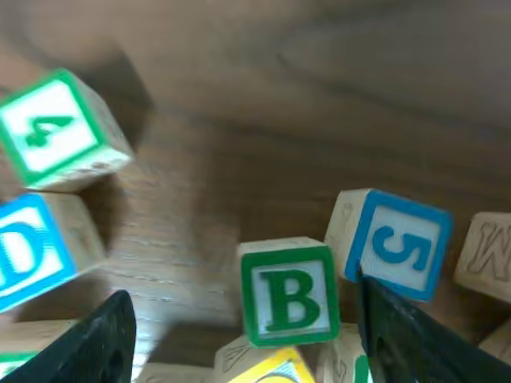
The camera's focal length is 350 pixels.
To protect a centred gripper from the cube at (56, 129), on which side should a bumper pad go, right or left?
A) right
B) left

B)

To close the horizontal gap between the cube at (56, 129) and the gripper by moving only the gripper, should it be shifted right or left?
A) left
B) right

A)

